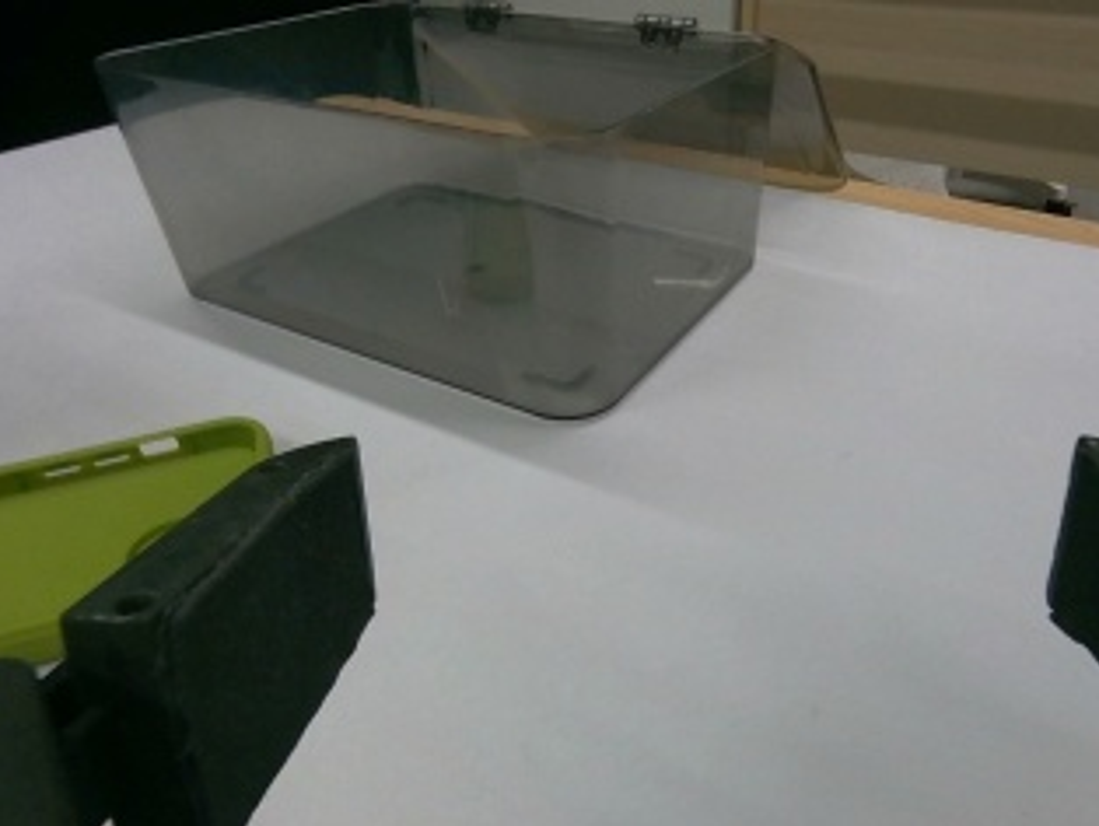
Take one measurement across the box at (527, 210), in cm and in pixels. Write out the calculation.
Physical span ≈ 25.2 cm
Opposite edges: (146, 180), (753, 228)
Apparent span = √((753 - 146)² + (228 - 180)²) = 609 px
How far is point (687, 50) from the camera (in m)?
0.341
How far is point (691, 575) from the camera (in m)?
0.210
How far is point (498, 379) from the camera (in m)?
0.267
